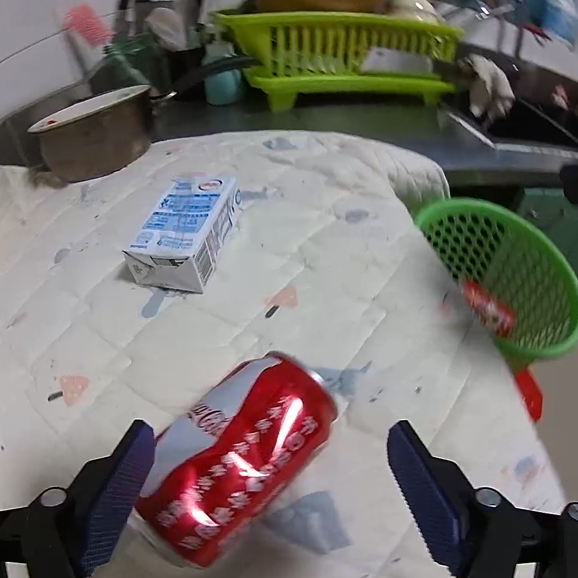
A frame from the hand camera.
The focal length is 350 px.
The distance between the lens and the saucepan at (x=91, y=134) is 34.8 cm.
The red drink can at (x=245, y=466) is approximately 5.7 cm in width.
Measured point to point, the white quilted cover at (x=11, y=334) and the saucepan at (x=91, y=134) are 26.2 cm apart.
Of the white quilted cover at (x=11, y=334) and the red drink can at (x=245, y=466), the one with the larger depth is the white quilted cover.
